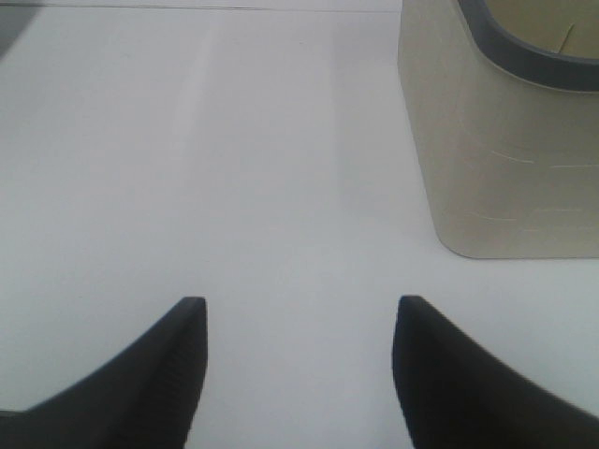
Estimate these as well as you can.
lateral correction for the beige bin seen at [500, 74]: right
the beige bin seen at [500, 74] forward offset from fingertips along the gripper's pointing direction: 18.0 centimeters
